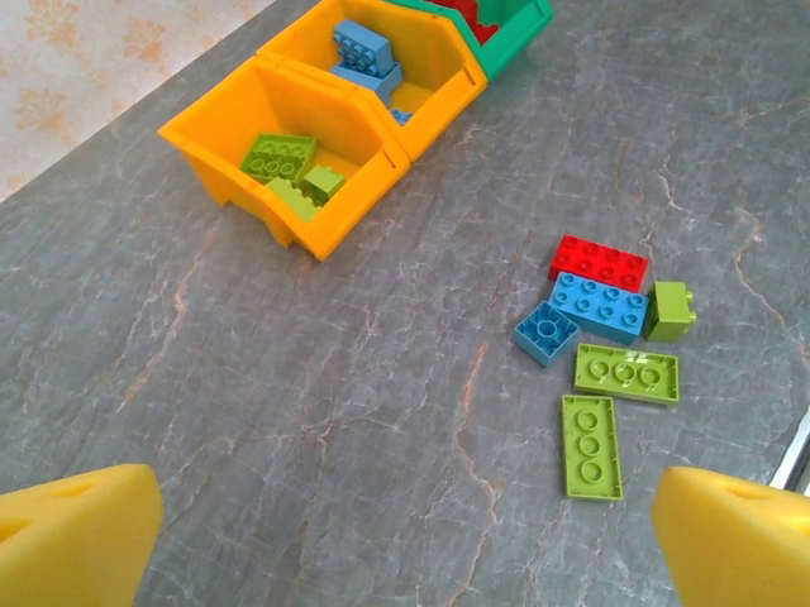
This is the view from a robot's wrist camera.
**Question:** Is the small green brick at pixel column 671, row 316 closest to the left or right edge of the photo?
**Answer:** right

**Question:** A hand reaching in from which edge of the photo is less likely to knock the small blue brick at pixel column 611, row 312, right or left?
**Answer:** left

